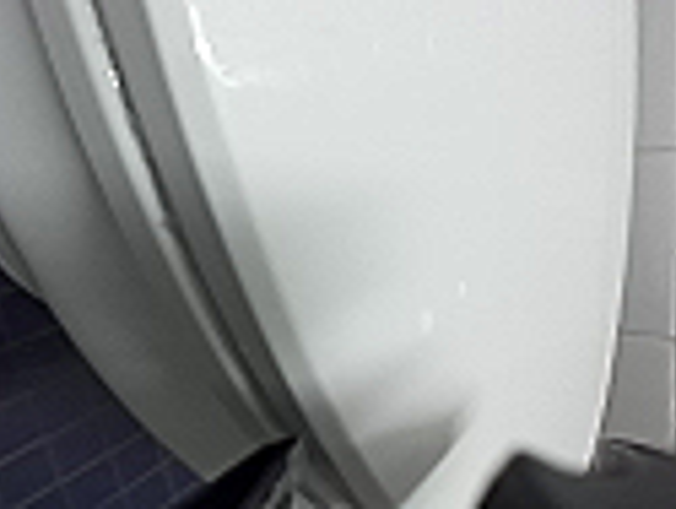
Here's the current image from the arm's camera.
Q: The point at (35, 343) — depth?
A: 47.7 cm
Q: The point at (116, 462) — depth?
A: 53.3 cm
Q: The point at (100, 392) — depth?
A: 52.4 cm
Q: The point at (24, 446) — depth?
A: 46.9 cm
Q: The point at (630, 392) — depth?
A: 42.0 cm
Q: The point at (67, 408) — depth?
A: 49.8 cm
